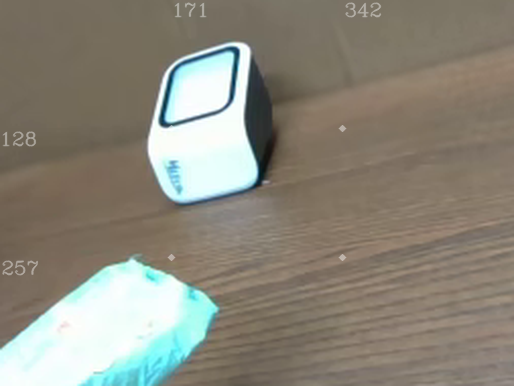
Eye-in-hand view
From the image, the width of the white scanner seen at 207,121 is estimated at 108 millimeters.
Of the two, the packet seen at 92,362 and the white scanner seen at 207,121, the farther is the white scanner.
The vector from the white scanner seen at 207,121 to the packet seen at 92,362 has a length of 311 millimeters.
